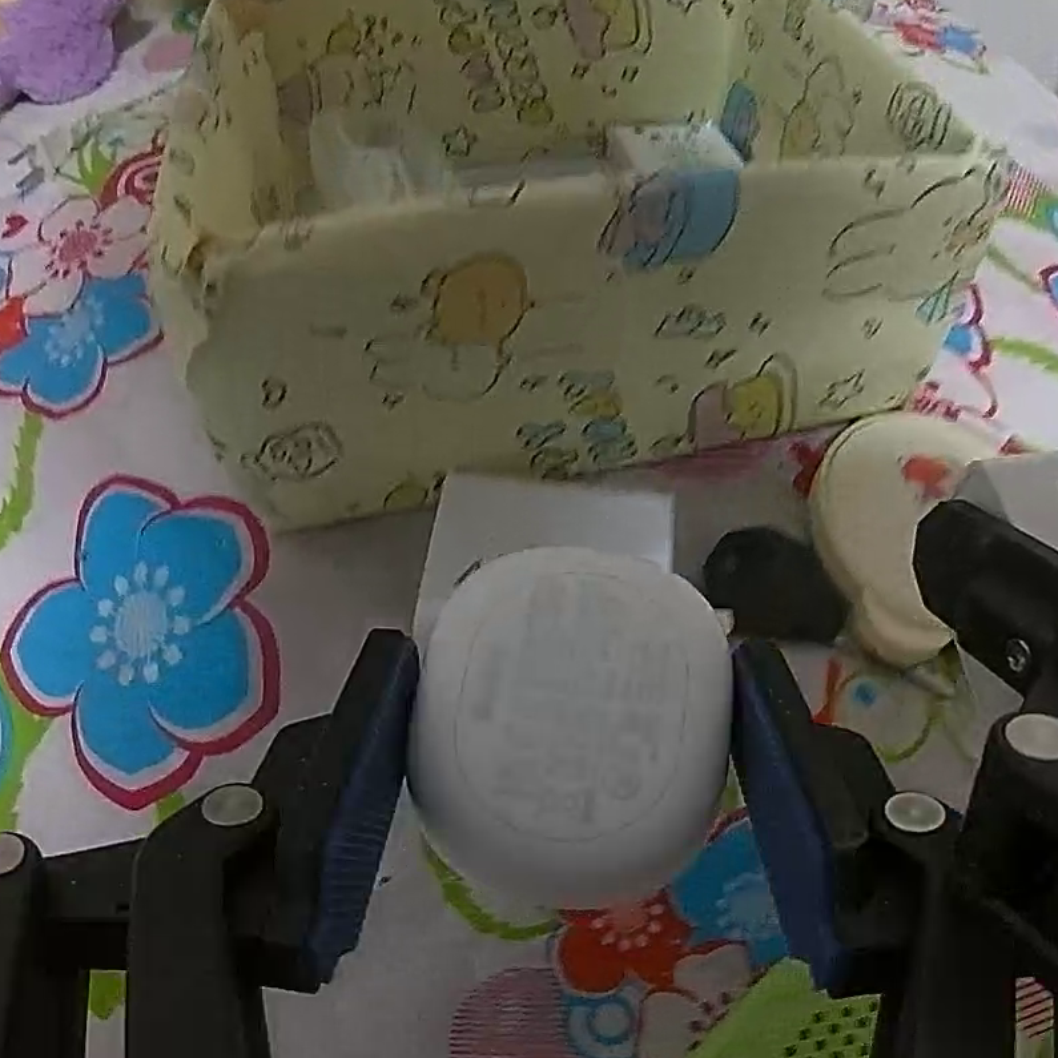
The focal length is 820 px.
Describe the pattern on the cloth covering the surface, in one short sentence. The white cloth is printed with colourful flowers, including large blue ones outlined in dark pink.
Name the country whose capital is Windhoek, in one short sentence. Windhoek is the capital of Namibia.
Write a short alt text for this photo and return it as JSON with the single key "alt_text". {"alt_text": "A gripper with two jaws holds a rounded white object above a floral cloth, in front of a pale yellow bin."}
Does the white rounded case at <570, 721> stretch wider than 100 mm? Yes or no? no
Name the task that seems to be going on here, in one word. Grasping
